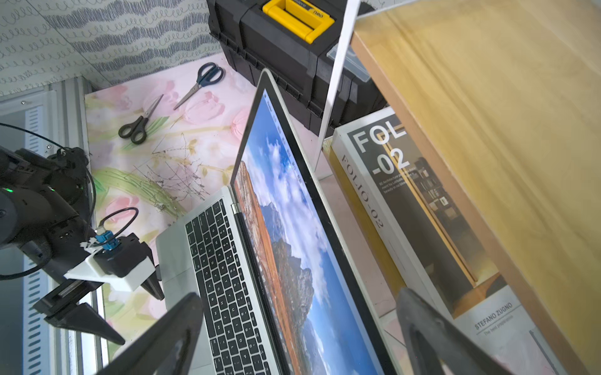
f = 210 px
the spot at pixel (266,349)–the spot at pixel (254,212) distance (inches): 6.6
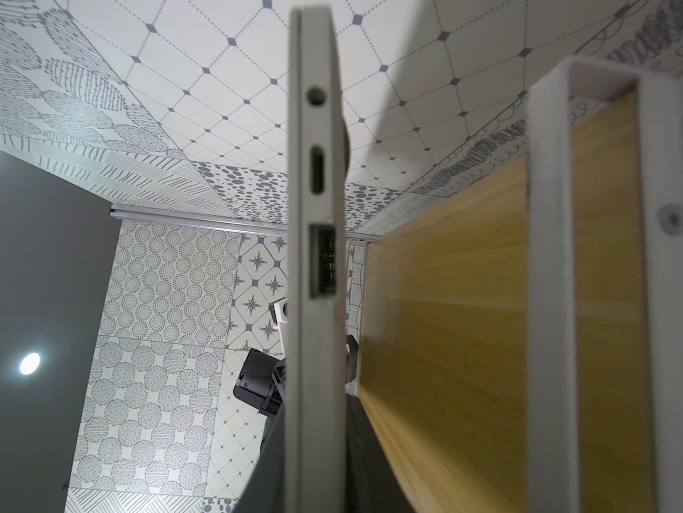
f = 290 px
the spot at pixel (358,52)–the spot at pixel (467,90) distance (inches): 3.7
